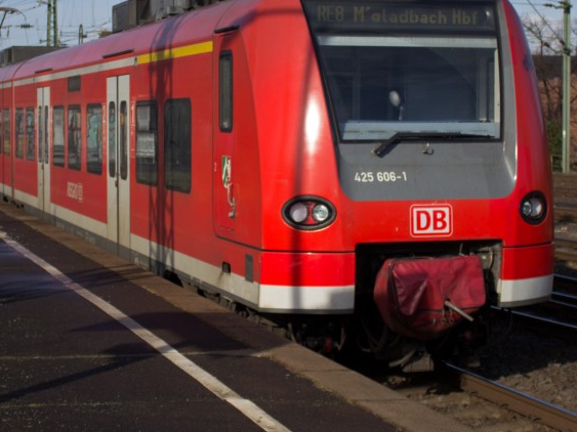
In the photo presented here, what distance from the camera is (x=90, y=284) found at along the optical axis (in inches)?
480

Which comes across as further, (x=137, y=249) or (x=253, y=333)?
(x=137, y=249)

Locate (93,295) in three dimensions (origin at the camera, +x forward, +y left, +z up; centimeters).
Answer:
(1137, 196, -80)

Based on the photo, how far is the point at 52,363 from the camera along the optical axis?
8.28 m

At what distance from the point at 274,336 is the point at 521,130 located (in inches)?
103

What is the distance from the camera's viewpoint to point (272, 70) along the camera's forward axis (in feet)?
27.8

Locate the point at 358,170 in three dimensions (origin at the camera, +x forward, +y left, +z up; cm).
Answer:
(831, -51, 34)

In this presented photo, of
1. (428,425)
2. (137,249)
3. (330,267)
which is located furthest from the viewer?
(137,249)

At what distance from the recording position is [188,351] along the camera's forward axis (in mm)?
8696

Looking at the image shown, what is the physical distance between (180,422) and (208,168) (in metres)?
3.47

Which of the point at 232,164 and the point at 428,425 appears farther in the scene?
the point at 232,164

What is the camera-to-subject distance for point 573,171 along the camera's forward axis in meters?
45.3

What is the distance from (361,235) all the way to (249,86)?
148 cm

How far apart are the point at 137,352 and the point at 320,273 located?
1577 mm

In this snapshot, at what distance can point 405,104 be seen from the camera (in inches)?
343

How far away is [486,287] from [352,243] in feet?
3.84

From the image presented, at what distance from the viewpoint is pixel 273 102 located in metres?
8.43

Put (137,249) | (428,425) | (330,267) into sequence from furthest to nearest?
1. (137,249)
2. (330,267)
3. (428,425)

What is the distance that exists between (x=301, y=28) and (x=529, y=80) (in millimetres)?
1923

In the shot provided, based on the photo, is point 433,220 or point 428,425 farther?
point 433,220

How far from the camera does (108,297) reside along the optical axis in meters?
11.2

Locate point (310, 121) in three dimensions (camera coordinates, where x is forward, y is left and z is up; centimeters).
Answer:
(826, -16, 69)

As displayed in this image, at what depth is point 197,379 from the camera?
25.6 feet
